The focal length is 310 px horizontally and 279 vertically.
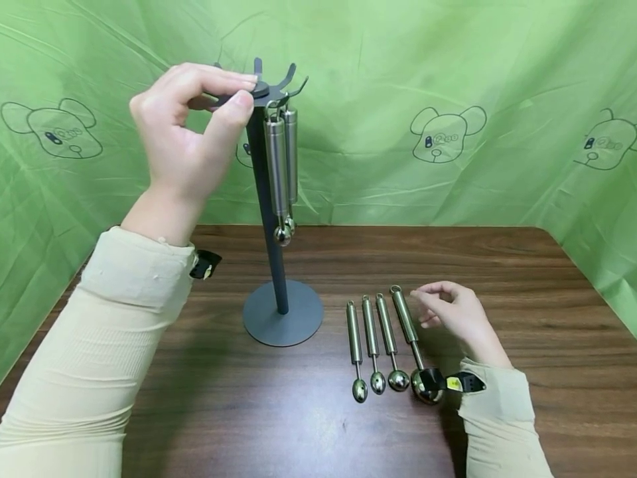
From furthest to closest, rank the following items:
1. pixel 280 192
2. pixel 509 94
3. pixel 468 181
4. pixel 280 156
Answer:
pixel 468 181 > pixel 509 94 > pixel 280 192 > pixel 280 156

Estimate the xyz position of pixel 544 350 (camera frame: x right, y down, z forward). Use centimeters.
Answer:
(36.4, 20.0, 50.3)

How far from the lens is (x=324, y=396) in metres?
0.443

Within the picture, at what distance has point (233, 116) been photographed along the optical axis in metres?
0.186

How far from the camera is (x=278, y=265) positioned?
1.382ft

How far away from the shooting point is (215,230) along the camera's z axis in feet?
2.238

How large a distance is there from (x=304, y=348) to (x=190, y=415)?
185 millimetres

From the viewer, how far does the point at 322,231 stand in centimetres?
68.7

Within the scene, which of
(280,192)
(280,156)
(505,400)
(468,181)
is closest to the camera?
(280,156)

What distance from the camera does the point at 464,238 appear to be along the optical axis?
27.34 inches

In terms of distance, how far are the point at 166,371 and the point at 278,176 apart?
37.9 cm

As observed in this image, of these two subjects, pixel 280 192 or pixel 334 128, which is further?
pixel 334 128

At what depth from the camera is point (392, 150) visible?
0.539 m

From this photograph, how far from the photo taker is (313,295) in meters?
0.564

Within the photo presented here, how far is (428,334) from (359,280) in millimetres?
157

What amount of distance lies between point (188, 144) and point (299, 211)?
44.3cm

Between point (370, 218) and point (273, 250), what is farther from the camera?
point (370, 218)

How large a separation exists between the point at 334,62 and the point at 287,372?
0.493 metres

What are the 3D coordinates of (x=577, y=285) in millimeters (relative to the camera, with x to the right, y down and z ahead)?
(502, 101, 607)

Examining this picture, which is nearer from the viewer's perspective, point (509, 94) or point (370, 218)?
point (509, 94)

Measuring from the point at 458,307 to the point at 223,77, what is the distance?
1.280 ft

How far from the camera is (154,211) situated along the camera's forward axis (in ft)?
0.743

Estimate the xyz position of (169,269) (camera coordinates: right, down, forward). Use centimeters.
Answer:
(-11.2, 2.5, 22.9)
